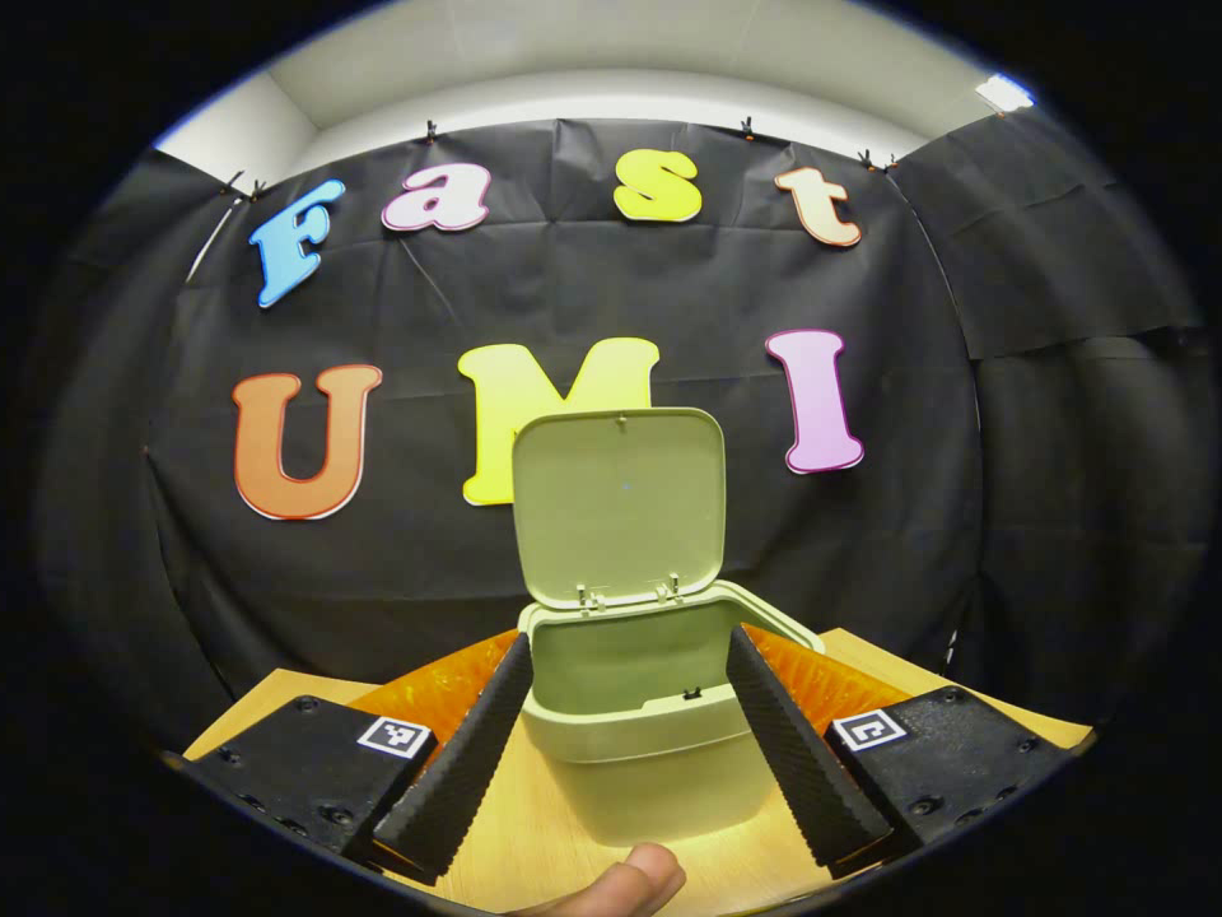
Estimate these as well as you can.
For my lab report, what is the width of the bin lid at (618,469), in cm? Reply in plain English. The physical width of the bin lid at (618,469) comes out to 18 centimeters.
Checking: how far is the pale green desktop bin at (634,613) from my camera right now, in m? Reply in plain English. The depth of the pale green desktop bin at (634,613) is 0.32 meters.
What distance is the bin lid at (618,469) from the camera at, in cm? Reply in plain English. The bin lid at (618,469) lies at roughly 33 centimeters from the camera.
